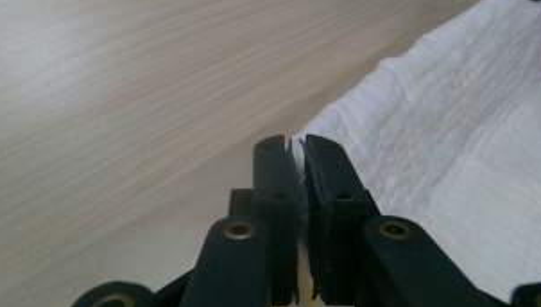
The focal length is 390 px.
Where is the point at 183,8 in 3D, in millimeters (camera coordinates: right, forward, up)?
(-62, 269, 102)

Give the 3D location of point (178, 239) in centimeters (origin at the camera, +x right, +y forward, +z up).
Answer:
(-3.8, 16.0, -3.5)

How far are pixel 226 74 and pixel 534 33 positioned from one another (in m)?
0.209

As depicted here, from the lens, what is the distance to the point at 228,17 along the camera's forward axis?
10.85 inches

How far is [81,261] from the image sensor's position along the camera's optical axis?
146mm

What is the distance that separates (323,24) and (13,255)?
24.8cm

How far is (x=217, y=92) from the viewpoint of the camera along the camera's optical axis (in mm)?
222

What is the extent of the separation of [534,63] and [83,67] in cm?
30.0

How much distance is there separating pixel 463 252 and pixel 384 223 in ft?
0.451

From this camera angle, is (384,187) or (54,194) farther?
(384,187)

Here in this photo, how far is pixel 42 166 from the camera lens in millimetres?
167

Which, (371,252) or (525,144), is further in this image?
(525,144)

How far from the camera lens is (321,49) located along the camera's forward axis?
275mm

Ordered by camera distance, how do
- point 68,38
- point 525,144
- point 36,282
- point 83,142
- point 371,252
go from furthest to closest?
point 525,144 > point 68,38 > point 83,142 > point 36,282 > point 371,252

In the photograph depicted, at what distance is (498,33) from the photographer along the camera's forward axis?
0.234m

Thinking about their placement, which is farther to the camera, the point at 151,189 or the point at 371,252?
the point at 151,189

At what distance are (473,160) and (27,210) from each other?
0.228 metres

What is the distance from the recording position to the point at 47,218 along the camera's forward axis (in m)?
0.153

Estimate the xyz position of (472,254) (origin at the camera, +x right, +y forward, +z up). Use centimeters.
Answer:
(9.5, 18.7, -4.7)

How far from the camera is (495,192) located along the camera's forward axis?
21.5cm

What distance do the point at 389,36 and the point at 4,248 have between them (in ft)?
0.934

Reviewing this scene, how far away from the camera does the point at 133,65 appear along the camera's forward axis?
0.221m

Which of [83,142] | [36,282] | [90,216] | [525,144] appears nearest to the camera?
[36,282]
